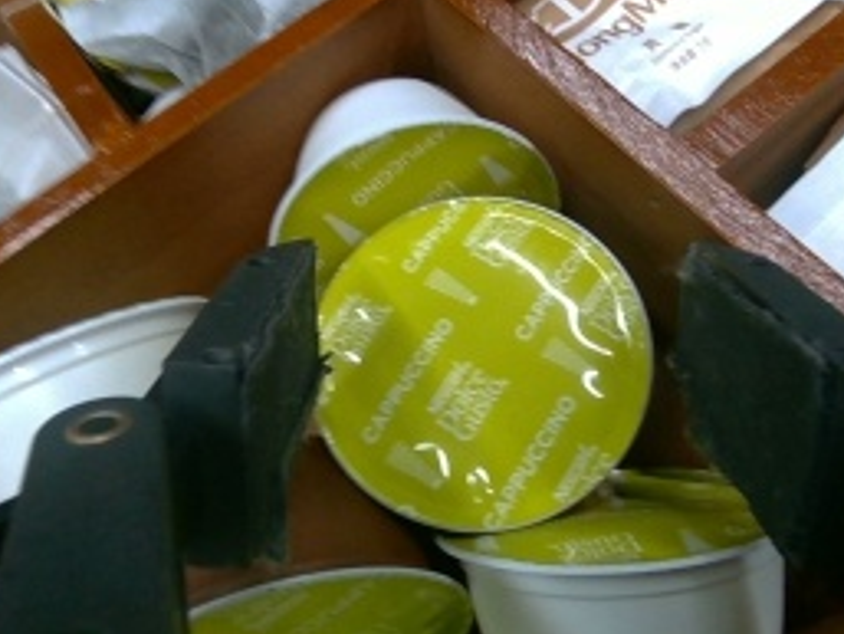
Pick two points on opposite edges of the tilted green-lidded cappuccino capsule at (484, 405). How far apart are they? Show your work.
Real size ≈ 5.0 cm
Edge pixels: (484, 198), (484, 530)
Apparent size = 530 - 198 = 332 px
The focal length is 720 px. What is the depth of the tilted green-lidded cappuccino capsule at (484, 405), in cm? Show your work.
Depth = focal length × real size / apparent size = 720 × 5.0 / 332 = 10.8 cm
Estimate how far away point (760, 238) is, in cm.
10.2
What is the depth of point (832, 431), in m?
0.06
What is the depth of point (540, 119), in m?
0.12
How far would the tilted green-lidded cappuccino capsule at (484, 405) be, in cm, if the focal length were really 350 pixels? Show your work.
Depth = focal length × real size / apparent size = 350 × 5.0 / 332 = 5.3 cm
